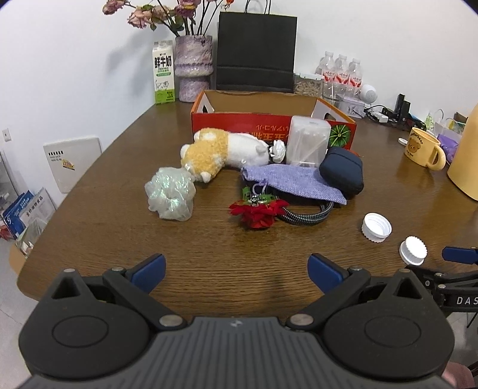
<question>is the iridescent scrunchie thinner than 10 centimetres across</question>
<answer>Yes.</answer>
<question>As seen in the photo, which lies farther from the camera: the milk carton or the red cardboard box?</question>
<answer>The milk carton.</answer>
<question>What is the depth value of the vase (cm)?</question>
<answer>Around 61.9 centimetres.</answer>
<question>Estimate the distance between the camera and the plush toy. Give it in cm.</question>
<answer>Around 32.2 centimetres.</answer>
